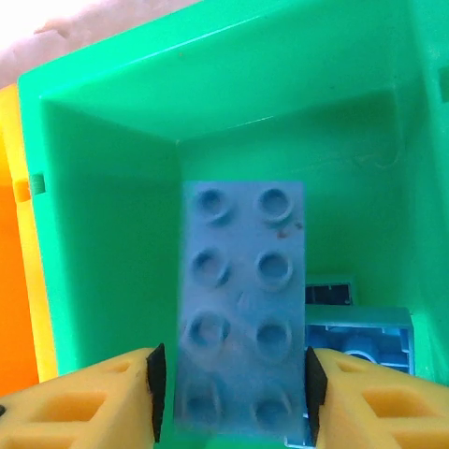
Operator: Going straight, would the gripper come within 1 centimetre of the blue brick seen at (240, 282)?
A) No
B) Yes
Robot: A)
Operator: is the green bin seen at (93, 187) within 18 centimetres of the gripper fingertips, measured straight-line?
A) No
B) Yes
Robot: B)
